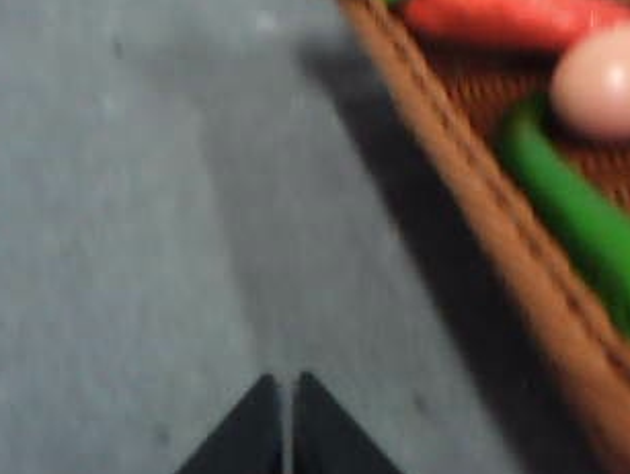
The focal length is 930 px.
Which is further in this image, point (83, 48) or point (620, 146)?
point (83, 48)

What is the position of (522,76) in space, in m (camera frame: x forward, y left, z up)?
(0.421, -0.094, 0.073)

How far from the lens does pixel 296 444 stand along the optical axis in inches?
4.48

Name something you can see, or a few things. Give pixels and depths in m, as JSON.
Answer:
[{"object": "egg", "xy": [622, 81], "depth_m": 0.346}, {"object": "green pepper", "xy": [622, 255], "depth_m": 0.274}, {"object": "carrot", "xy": [518, 1], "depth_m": 0.368}]

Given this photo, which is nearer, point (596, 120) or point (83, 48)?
point (596, 120)

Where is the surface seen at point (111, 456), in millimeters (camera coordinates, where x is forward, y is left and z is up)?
(273, 59, -63)

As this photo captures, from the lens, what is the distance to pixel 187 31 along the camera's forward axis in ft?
1.602

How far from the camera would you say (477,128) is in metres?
0.390

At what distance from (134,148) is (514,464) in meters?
0.213

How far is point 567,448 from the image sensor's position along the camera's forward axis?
10.73 inches

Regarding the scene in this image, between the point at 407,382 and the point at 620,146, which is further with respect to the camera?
the point at 620,146

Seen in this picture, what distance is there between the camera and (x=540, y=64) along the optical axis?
0.420 metres

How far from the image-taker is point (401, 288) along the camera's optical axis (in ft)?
1.072

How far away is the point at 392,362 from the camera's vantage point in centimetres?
29.9

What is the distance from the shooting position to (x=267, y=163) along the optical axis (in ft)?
1.278

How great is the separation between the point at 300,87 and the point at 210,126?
5.3cm

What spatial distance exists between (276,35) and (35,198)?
16.9cm

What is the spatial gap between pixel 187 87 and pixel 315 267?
0.147 metres
